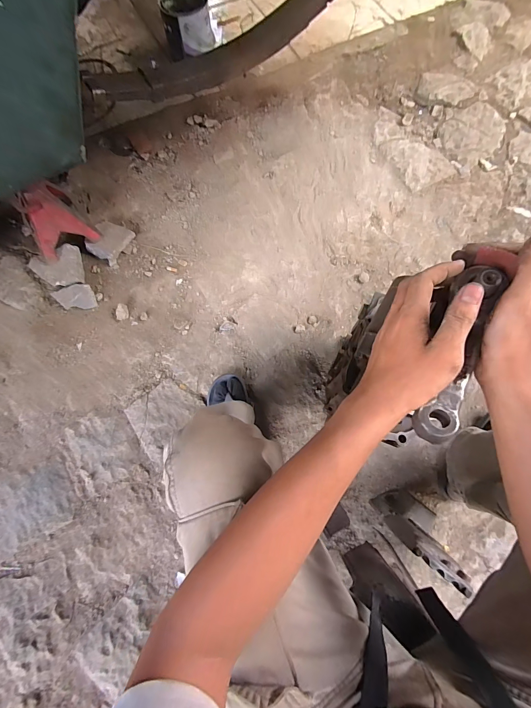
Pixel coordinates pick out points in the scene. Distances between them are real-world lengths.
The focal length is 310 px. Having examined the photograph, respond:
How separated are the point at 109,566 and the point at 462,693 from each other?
26.21 inches

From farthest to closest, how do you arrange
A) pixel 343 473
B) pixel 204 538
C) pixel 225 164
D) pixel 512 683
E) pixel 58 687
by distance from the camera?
pixel 225 164
pixel 58 687
pixel 512 683
pixel 204 538
pixel 343 473

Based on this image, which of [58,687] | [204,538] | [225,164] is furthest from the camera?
[225,164]

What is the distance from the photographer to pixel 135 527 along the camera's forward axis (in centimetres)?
72.4

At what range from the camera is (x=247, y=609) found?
0.235m

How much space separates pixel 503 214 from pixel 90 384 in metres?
1.286

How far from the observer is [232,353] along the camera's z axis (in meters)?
0.824

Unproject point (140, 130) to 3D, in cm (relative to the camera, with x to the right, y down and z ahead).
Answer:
(-38.9, -69.4, 95.2)

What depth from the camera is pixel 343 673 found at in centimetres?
30.9

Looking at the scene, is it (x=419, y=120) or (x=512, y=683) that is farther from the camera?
(x=419, y=120)

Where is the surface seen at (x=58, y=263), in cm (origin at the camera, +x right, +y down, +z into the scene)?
(-54.7, -24.0, 81.5)

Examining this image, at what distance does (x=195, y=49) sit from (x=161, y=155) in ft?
1.204

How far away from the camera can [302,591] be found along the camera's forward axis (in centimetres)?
31.5

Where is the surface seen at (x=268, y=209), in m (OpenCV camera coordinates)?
(0.008, -0.429, 0.922)

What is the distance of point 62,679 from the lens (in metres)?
0.638

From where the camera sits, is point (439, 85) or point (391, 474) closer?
point (391, 474)

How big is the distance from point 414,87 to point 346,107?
0.283m

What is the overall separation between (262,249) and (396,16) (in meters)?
1.055

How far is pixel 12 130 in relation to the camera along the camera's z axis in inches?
9.93

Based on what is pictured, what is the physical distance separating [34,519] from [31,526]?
0.050ft

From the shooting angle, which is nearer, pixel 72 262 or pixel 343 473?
pixel 343 473

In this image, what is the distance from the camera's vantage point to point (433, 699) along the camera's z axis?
0.310 m

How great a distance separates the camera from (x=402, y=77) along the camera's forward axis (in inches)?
42.02
